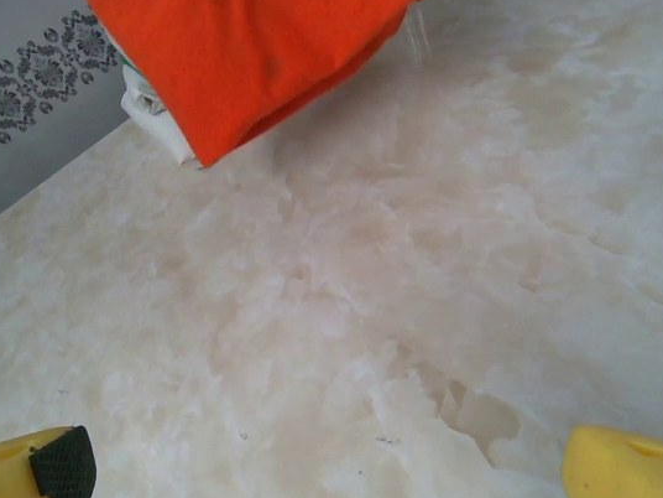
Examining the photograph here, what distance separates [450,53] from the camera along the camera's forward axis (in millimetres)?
419

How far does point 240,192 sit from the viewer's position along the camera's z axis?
40.7 cm

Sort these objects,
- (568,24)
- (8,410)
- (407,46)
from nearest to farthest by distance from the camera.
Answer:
(8,410) → (568,24) → (407,46)

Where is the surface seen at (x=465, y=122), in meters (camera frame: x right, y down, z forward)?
(0.098, -0.093, 0.361)

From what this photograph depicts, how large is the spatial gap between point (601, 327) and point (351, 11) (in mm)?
228

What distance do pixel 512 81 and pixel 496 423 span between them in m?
0.259

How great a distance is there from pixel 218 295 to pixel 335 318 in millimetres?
96

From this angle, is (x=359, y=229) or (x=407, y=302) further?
(x=359, y=229)

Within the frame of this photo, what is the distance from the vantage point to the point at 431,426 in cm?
23.6

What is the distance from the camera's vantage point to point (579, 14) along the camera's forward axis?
0.389 meters

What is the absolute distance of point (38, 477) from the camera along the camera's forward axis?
7.6 cm

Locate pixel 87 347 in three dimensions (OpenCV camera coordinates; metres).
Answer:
(-0.183, 0.074, 0.359)

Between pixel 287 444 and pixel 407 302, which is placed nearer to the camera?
pixel 287 444

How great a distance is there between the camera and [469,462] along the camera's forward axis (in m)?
0.221

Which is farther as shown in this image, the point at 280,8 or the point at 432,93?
the point at 432,93

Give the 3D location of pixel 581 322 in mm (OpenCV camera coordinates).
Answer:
(125, 37, 242)

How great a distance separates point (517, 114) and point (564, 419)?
216 millimetres

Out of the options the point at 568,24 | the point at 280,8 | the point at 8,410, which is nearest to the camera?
the point at 280,8

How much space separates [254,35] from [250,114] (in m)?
0.048

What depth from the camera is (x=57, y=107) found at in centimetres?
57.9

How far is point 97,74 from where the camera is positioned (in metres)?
0.587

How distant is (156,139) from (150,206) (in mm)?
77

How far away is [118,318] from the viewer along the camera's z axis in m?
0.365
